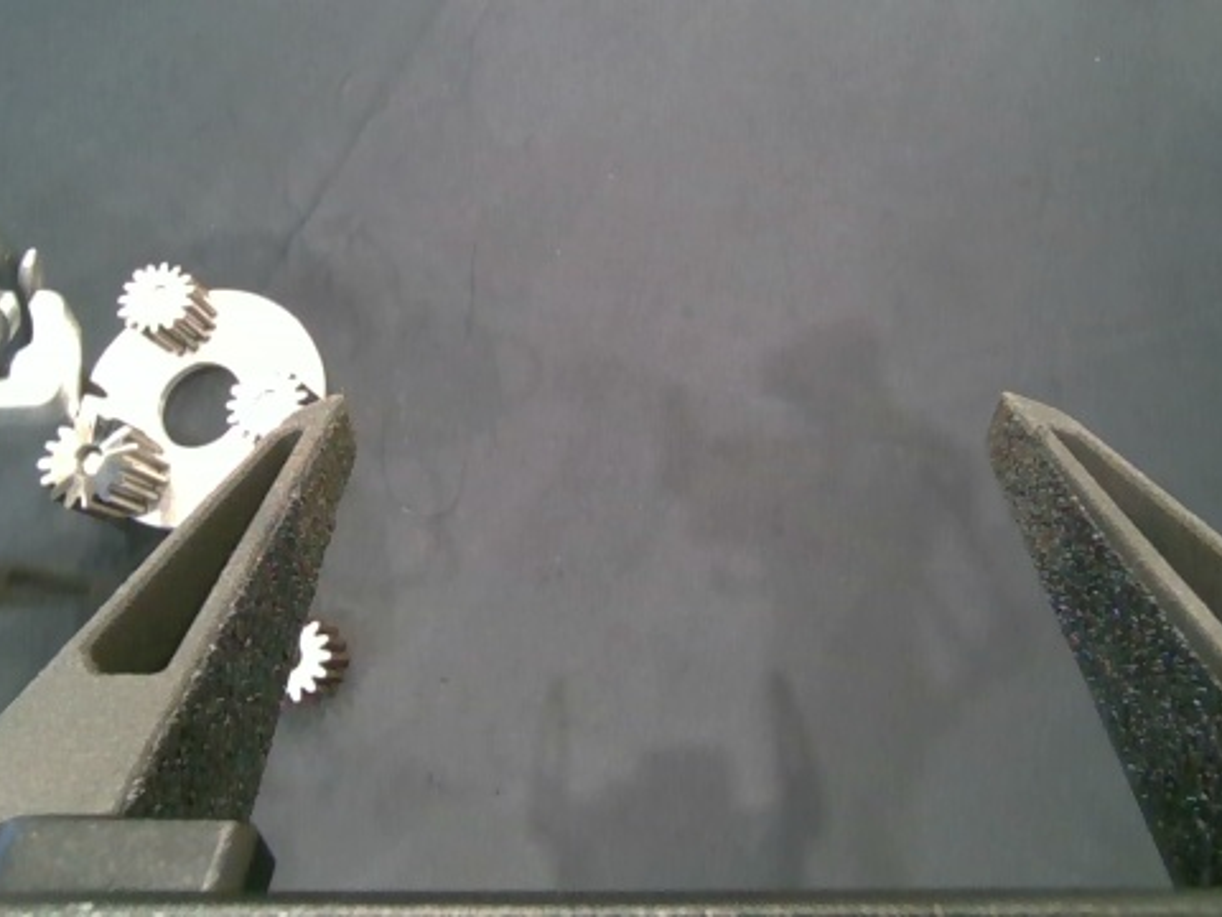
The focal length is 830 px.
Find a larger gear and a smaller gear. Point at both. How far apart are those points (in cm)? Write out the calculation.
Larger gear: pixel (105, 472), depth: about 41.7 cm
Smaller gear: pixel (166, 309), depth: about 44.3 cm
Gap in the image plane: about 8.9 cm
Depth gap = 44.3 - 41.7 = 2.6 cm
Straight-line distance = sqrt(gap in the image plane^2 + depth gap^2) = sqrt(8.9^2 + 2.6^2) = 9.3 cm
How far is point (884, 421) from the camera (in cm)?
42.7
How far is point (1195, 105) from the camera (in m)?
0.466
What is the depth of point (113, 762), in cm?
6.8
